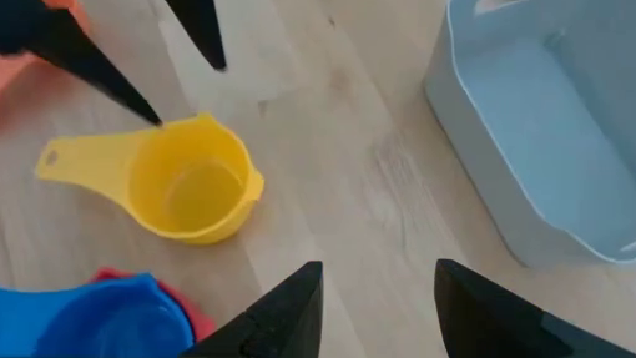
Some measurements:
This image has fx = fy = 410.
Vertically, in the gripper's view, how far is the bright blue cup at (87, 323) from the jaws' center line? No need to be exact. Write numbers in words. -> Eight centimetres down.
Relative to the fingertips, is the pale grey basket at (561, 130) or the yellow cup at (187, 180) nearer? -> The yellow cup.
Is the bright blue cup at (87, 323) to the gripper's left or to its right? -> Left.
Moving forward 4 centimetres along where it's aimed, does the hand stay short of the bright blue cup at (87, 323)? -> Yes.
